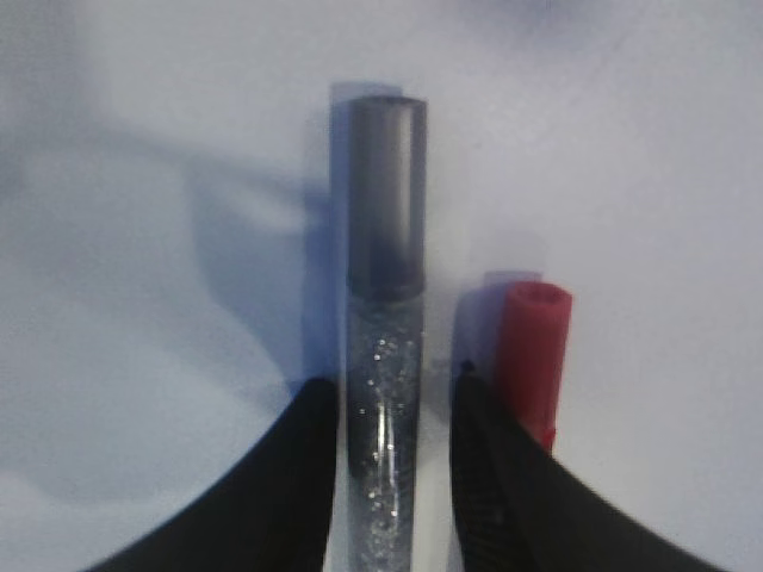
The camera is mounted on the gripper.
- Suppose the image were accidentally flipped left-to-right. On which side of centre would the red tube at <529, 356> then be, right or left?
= left
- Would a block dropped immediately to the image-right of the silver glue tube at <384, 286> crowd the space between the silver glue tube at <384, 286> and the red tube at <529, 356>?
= yes
